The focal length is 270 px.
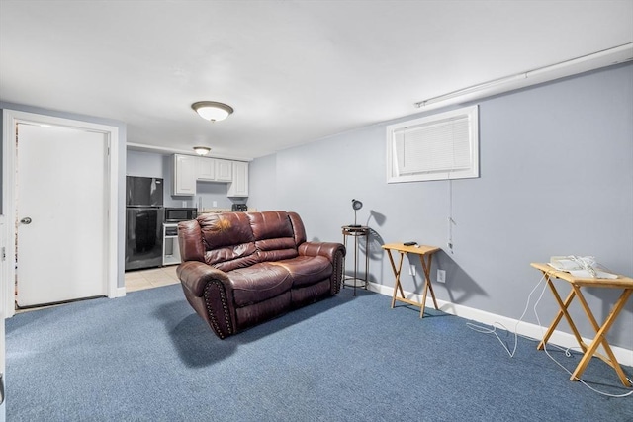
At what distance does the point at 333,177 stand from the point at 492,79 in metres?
2.35

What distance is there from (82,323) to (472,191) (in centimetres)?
416

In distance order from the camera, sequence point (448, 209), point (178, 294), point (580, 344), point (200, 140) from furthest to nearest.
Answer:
point (200, 140)
point (178, 294)
point (448, 209)
point (580, 344)

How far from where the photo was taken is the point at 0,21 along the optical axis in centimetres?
162

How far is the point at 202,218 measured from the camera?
10.2ft

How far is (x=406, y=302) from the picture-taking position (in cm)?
316

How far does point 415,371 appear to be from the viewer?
193 centimetres

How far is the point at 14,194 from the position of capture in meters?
2.92

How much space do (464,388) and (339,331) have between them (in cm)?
107

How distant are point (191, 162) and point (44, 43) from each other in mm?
3859

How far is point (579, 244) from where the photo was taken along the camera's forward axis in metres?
2.22

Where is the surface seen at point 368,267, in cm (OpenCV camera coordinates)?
(73, 80, 381)

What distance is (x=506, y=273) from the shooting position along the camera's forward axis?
2.58 m

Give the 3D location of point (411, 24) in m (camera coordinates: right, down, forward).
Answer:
(0.59, -1.15, 1.66)

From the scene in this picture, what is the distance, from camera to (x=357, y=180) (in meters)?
3.92

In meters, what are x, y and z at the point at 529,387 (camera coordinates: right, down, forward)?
(1.39, 1.15, 1.76)

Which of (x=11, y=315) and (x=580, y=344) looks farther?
(x=11, y=315)

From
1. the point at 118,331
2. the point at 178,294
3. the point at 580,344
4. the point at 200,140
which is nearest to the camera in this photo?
the point at 580,344

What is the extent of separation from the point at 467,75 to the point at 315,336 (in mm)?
2626

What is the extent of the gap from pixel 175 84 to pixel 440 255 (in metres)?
3.21

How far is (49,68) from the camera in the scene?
2.18 m

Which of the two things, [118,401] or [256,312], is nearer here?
[118,401]

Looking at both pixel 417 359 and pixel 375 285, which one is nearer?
pixel 417 359
